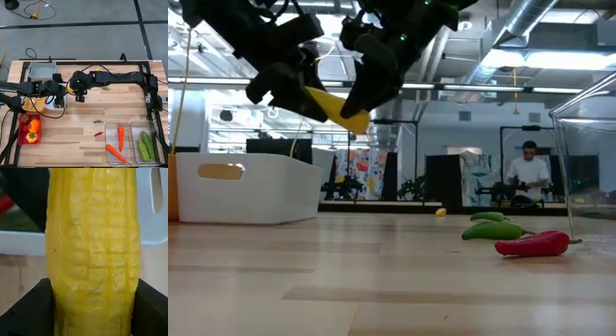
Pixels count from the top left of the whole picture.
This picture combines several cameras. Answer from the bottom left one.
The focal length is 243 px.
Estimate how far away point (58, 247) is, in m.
0.09
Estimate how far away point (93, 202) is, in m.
0.08
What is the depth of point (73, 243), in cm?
8.5
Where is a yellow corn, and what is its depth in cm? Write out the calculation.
Pixel: (95, 240)
Edge pixels: (46, 246), (140, 246)
Apparent size = 140 - 46 = 94 px
Actual size: about 3.5 cm
Distance = focal length * actual size / apparent size = 243 * 3.5 / 94 = 9.0 cm
